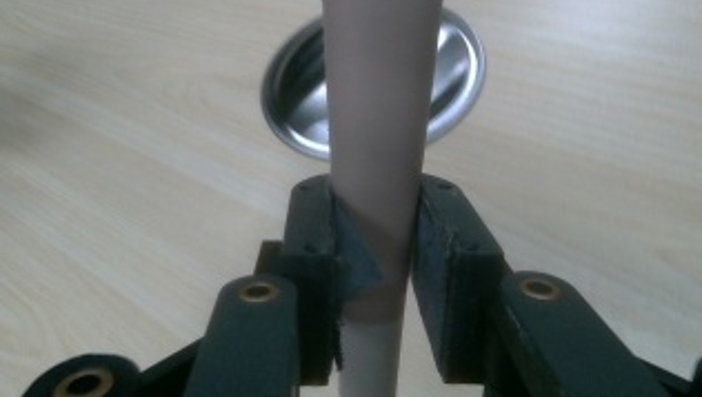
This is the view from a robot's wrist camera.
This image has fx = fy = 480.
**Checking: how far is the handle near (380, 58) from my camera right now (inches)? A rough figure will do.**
approximately 3 inches

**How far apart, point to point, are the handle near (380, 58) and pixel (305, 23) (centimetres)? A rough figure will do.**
approximately 31 centimetres

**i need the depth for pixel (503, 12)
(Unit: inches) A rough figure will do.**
approximately 13 inches

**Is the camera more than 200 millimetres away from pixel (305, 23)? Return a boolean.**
true

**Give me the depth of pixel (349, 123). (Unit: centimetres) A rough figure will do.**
approximately 8 centimetres

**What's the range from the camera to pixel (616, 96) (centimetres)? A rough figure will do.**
approximately 27 centimetres

